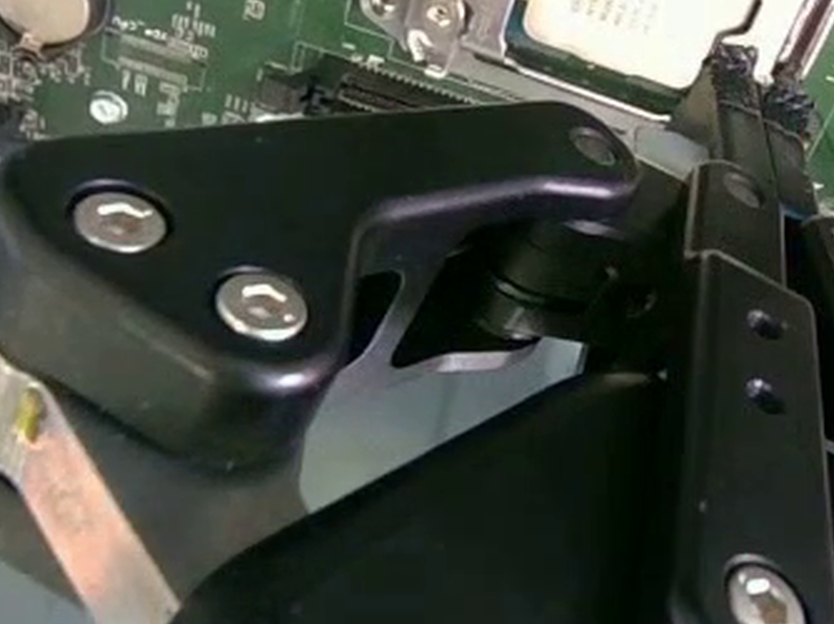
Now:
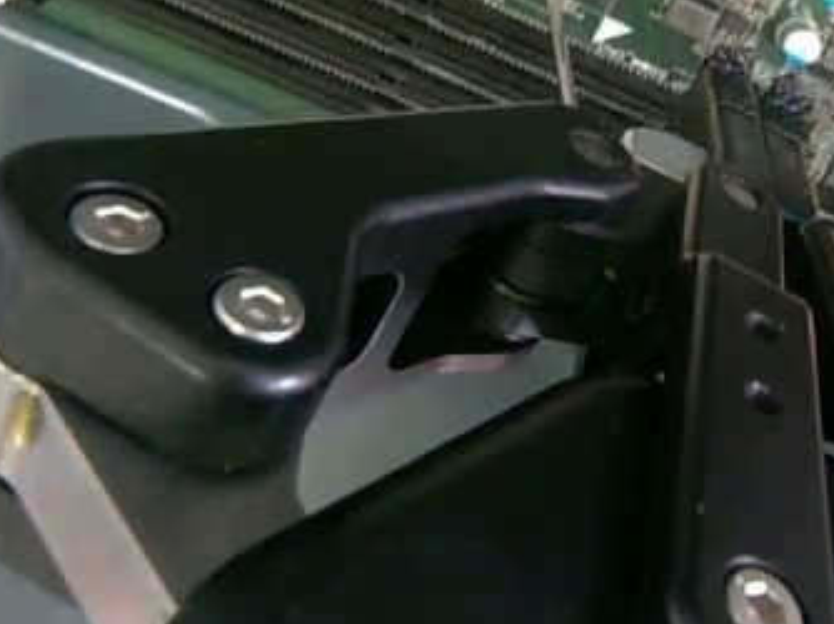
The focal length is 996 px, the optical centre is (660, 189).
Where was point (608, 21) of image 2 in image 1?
hidden
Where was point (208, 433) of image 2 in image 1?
on the gripper
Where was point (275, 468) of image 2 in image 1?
on the gripper
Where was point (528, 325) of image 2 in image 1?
on the gripper
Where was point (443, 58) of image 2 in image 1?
hidden
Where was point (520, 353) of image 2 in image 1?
on the gripper
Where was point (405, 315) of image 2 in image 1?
on the gripper
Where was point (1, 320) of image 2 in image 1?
on the gripper
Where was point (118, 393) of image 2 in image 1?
on the gripper
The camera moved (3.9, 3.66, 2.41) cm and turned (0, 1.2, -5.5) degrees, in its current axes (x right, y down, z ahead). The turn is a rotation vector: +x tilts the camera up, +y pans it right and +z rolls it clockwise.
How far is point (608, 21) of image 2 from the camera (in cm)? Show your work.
Match in image 1: hidden, so can't triangulate
Depth by eye ≈ 20.9 cm
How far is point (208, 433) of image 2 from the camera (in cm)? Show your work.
Match in image 1: it moves with the camera, so can't triangulate
Depth by eye ≈ 6.8 cm
